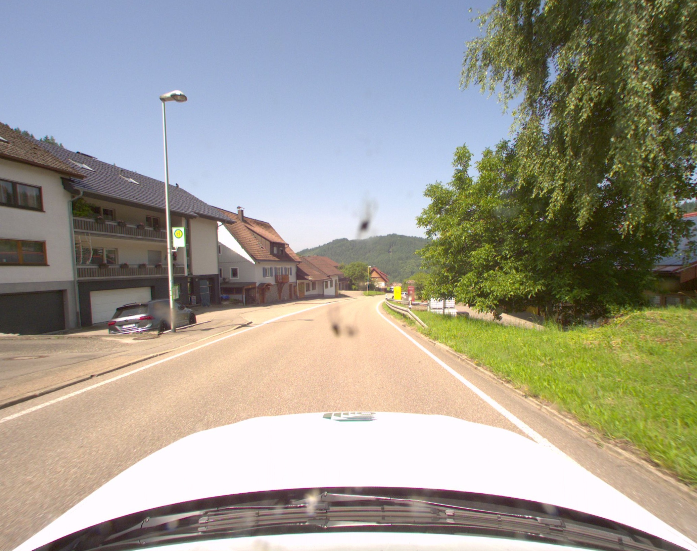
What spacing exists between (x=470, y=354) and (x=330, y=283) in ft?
205

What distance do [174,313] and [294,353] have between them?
655cm

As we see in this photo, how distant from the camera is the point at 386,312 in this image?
24482 mm

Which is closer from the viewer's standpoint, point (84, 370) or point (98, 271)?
point (84, 370)

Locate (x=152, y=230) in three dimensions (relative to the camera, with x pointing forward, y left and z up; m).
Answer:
(24.11, 14.53, 3.27)

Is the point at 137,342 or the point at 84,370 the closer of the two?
the point at 84,370

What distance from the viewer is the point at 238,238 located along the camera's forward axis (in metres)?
38.8

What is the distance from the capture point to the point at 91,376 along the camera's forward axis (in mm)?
5692

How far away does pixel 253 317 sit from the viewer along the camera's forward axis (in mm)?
18268

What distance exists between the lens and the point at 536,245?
11469 millimetres

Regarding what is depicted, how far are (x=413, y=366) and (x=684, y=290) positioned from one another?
21.5 m

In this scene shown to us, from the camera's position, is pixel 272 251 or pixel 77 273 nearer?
pixel 77 273

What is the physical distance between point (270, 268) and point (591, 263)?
3755 cm

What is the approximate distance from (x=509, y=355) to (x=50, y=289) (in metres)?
21.7

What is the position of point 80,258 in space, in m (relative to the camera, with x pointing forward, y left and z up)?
(18.85, 15.63, 0.96)

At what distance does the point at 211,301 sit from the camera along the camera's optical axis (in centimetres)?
3310

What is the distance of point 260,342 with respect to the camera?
9.47 m

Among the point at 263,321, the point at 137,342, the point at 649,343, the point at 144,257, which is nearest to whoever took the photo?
the point at 649,343

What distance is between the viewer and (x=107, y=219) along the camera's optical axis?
73.9ft

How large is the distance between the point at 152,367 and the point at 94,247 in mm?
19879

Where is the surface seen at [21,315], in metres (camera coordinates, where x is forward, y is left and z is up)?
(15.93, 16.28, -1.98)

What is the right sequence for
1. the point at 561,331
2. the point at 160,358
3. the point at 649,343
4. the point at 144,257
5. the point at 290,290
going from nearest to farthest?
the point at 649,343
the point at 160,358
the point at 561,331
the point at 144,257
the point at 290,290

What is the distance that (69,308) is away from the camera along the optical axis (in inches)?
706
